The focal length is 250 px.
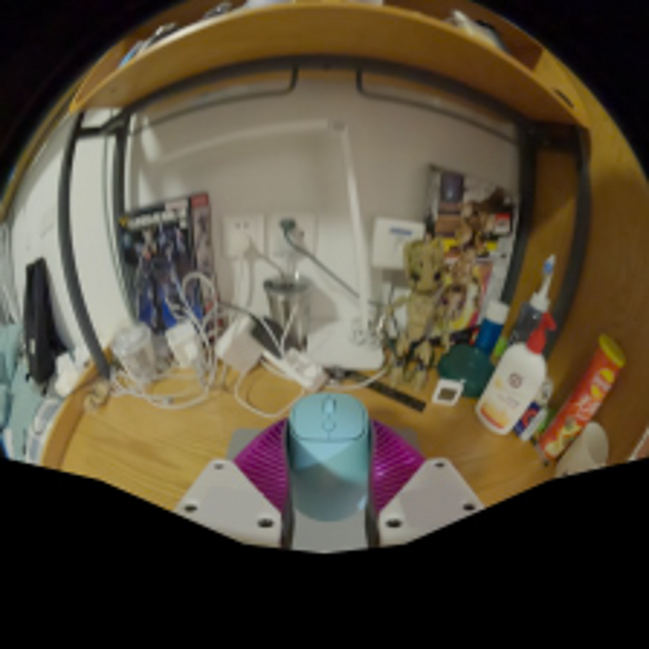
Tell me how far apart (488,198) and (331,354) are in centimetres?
41.2

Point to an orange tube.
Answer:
(589, 392)

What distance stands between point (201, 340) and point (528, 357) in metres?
0.538

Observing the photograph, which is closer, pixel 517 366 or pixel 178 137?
pixel 517 366

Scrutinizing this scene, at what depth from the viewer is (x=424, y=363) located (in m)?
0.394

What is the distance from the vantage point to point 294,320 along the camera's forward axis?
431 millimetres

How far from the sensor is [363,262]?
41.5 centimetres

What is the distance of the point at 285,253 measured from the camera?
18.61 inches

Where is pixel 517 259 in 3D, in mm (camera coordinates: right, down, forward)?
(417, -140, 418)

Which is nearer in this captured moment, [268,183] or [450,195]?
[450,195]

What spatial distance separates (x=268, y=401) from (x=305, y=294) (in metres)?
0.189

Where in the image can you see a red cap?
(543, 331)

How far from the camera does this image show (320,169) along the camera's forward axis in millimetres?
394

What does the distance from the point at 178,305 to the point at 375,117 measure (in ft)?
1.704

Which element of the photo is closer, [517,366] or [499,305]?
[517,366]

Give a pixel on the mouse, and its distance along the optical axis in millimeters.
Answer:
[328,453], 118 millimeters

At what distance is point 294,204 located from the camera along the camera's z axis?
0.427 meters

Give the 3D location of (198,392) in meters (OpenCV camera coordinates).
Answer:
(-0.214, 0.116, 0.380)

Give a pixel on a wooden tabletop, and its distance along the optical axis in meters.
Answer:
[175,436], 0.300 meters

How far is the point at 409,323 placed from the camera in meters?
0.414

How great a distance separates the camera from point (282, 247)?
1.530ft
